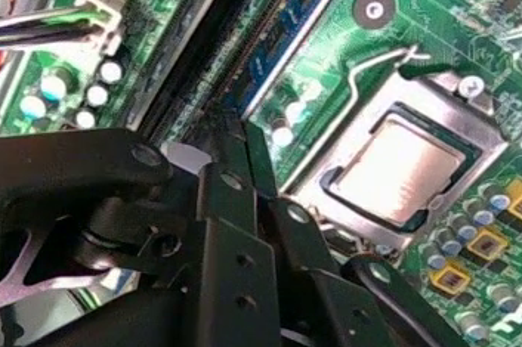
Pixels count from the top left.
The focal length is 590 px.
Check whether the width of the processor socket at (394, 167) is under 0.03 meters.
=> No
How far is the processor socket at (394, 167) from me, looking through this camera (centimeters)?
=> 18.5 centimeters
